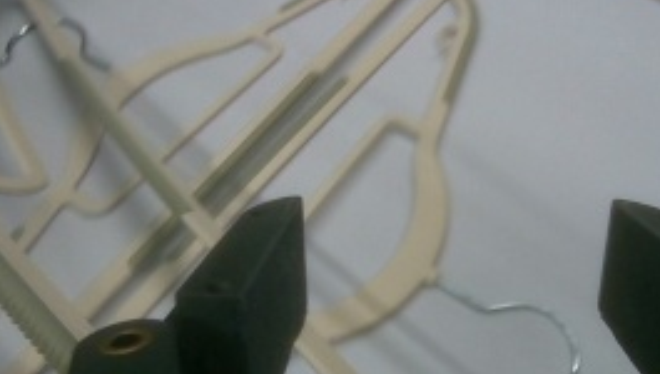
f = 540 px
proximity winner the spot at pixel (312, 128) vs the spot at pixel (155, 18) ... spot at pixel (312, 128)
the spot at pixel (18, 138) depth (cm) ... 33.0
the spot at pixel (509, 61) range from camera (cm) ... 33.7
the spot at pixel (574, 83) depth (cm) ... 32.3
